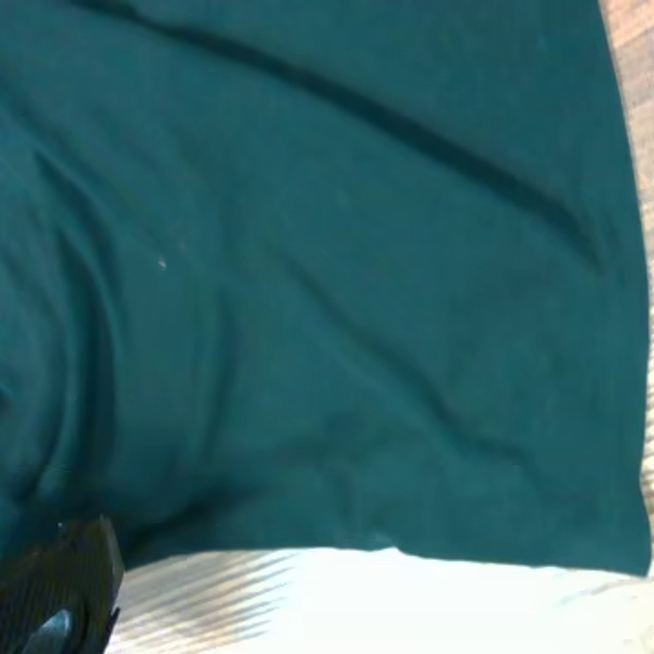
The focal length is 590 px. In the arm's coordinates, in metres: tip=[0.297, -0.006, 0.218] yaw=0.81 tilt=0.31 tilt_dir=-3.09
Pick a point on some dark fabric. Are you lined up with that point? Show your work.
Dark fabric: at (244, 298)
Going straight down, the gripper lands at: (512, 300)
Gap right in the image ≈ -0.159 m
Gap up in the image ≈ -0.007 m
Image right, in the arm's axes = (cos(yaw), sin(yaw)) = (cos(0.81), sin(0.81)) = (0.689, 0.724)
Image up, in the arm's axes = (-sin(yaw), cos(yaw)) = (-0.724, 0.689)
Move = gap right * image right + gap up * image up = -0.159 * (0.689, 0.724) + (-0.007) * (-0.724, 0.689) = (-0.104, -0.120) m
New position = tip + move = (0.297, -0.006) + (-0.104, -0.120) = (0.193, -0.126) m
Distance to move = sqrt((-0.104)^2 + (-0.120)^2) = 0.159 m
Lined up (within 0.02 m)? 0.159 >= 0.02, so no
